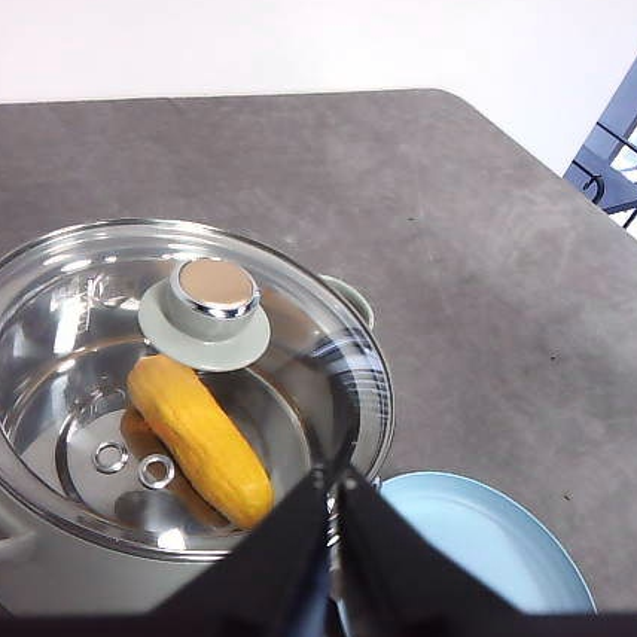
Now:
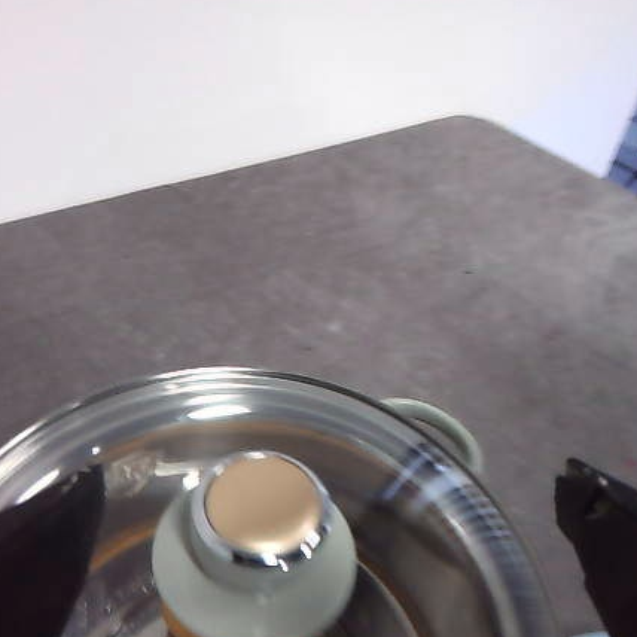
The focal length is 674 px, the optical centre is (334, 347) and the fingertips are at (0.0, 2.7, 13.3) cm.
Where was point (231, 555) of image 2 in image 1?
[193, 305]
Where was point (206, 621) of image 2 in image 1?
[168, 345]
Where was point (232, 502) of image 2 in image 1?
[197, 281]
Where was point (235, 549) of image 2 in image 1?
[196, 302]
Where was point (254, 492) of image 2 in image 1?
[212, 280]
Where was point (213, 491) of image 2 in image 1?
[185, 271]
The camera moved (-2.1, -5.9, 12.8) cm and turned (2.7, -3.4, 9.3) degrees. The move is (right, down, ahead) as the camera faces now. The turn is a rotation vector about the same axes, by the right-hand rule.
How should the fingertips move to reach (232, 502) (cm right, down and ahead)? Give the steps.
Same point in image 1: (197, 281)
Lens distortion: small
With the camera's turn undone = (197, 281) rotated by (-2.7, 3.4, -9.3) degrees = (232, 333)
Parallax in y = 333 - 502 = -169 px
Pixels from centre = 333 - 347 = -14 px
Depth = (focal length * move down - pixels from centre * move ahead) / parallax = (674 * (-5.9) - (-14) * 12.8) / (-169) = (-3976.6 - (-179.2)) / (-169) = -3797.4 / (-169) = 22.5 cm
Right of the camera = (x - centre x) * depth / focal length = (232 - 334) * 22.5 / 674 = -3.4 cm
Down from the camera = (y - centre y) * depth / focal length = (502 - 347) * 22.5 / 674 = 5.2 cm
Offset = (right, down, depth) - fingertips = (-3.4, 5.2, 22.5) - (0.0, 2.7, 13.3) = (-3.4, 2.5, 9.2) cm
Would the fingertips close on that exact spot? no
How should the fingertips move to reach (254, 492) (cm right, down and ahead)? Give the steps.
Same point in image 1: (212, 280)
Lens distortion: small
With the camera's turn undone = (212, 280) rotated by (-2.7, 3.4, -9.3) degrees = (247, 329)
Parallax in y = 329 - 492 = -163 px
Pixels from centre = 329 - 347 = -18 px
Depth = (focal length * move down - pixels from centre * move ahead) / parallax = (674 * (-5.9) - (-18) * 12.8) / (-163) = (-3976.6 - (-230.4)) / (-163) = -3746.2 / (-163) = 23.0 cm
Right of the camera = (x - centre x) * depth / focal length = (254 - 334) * 23.0 / 674 = -2.7 cm
Down from the camera = (y - centre y) * depth / focal length = (492 - 347) * 23.0 / 674 = 4.9 cm
Offset = (right, down, depth) - fingertips = (-2.7, 4.9, 23.0) - (0.0, 2.7, 13.3) = (-2.7, 2.2, 9.7) cm
Would the fingertips close on that exact spot? no
